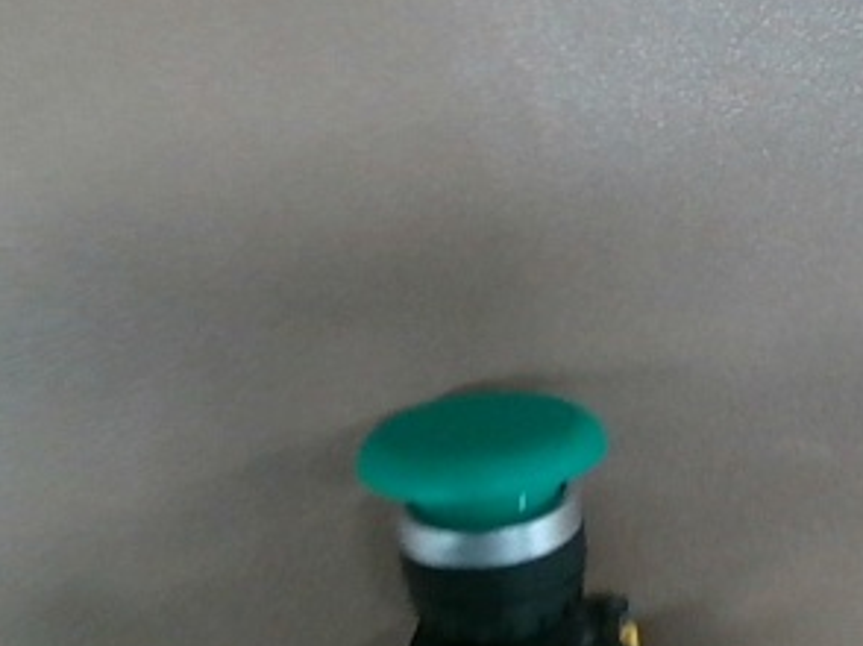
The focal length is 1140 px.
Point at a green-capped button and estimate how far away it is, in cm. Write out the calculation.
Position in the image: (479, 462)
Edge pixels: (359, 462), (597, 462)
Apparent span = 597 − 359 = 238 px
Actual span ≈ 3.8 cm
Distance from the camera = focal length × actual span ÷ apparent span = 1140 × 3.8 ÷ 238 = 18.2 cm
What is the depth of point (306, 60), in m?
0.18
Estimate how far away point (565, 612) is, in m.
0.18
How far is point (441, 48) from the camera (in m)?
0.18
